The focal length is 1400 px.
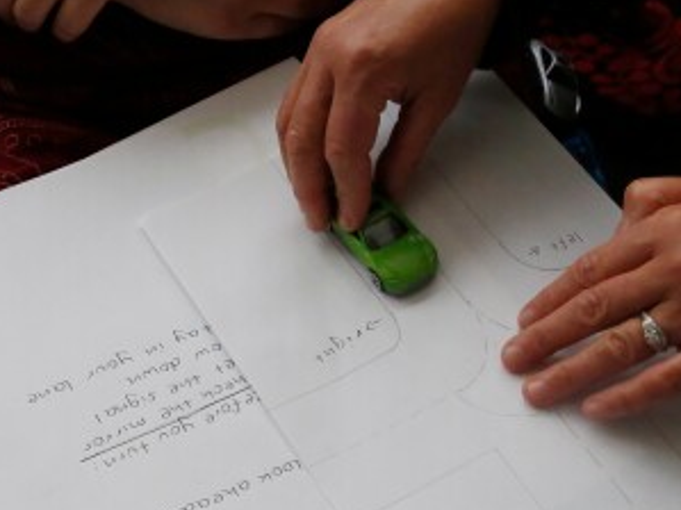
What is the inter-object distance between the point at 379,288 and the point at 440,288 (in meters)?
0.03

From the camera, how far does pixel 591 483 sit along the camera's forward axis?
26.6 inches

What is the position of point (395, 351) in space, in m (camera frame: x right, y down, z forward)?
(0.03, 0.05, 0.72)

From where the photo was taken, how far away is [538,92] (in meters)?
0.88

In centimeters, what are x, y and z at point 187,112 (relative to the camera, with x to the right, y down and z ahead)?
(-9, -9, 84)

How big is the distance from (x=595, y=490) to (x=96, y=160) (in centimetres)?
35

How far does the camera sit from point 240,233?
778mm

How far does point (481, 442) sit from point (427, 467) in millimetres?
30

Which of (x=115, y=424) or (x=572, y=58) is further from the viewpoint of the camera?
(x=572, y=58)

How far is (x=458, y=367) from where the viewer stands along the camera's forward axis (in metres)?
0.72

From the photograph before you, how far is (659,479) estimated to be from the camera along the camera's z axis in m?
0.68

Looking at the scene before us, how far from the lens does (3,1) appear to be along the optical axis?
837 mm

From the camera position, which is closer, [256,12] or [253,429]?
[253,429]

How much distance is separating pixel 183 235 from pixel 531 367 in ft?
0.67

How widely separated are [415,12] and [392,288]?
0.15 metres

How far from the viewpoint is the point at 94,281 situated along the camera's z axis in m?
0.77

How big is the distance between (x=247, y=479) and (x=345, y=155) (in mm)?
180

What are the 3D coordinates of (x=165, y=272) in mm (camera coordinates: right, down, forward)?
(-96, 9, 766)

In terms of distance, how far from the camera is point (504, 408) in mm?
702

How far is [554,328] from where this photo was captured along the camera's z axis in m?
0.70

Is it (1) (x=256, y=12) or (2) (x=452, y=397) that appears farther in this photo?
(1) (x=256, y=12)
